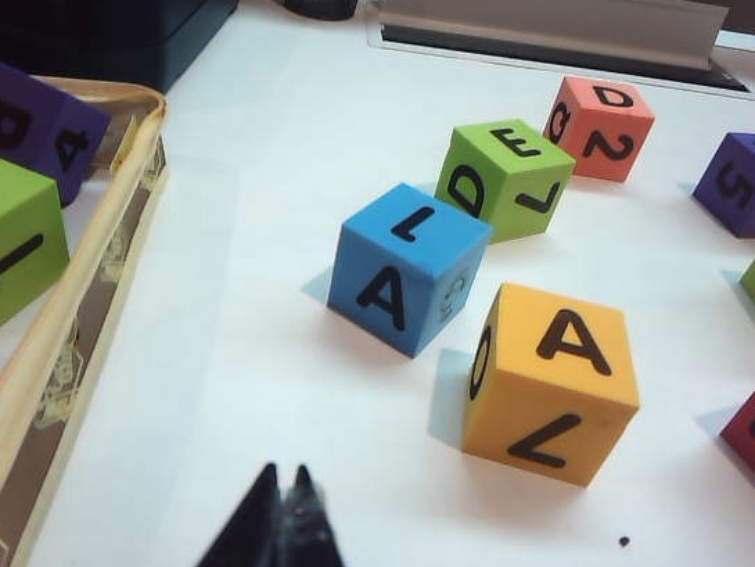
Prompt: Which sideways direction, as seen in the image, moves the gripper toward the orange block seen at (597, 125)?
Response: right

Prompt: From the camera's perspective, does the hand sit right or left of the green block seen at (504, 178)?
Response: left

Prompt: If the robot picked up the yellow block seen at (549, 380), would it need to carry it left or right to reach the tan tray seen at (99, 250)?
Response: left

